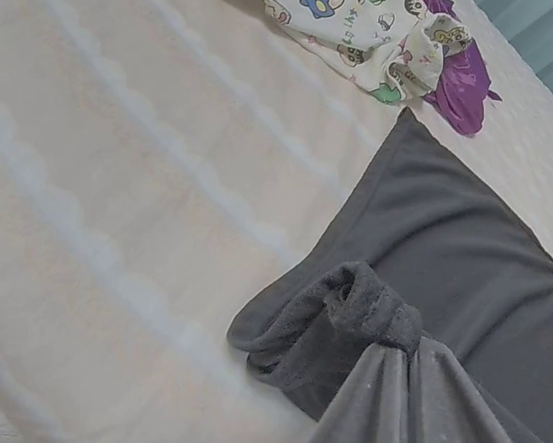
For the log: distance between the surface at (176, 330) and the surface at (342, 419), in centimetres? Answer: I'd say 13.4 centimetres.
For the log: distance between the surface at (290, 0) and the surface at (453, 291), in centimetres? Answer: I'd say 30.3 centimetres.
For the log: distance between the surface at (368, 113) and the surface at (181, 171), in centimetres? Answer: I'd say 20.5 centimetres.
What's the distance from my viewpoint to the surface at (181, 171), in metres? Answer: About 0.227 metres.
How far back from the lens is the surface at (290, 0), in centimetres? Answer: That's 31.4 centimetres.
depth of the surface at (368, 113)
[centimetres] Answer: Estimated at 34.9 centimetres.
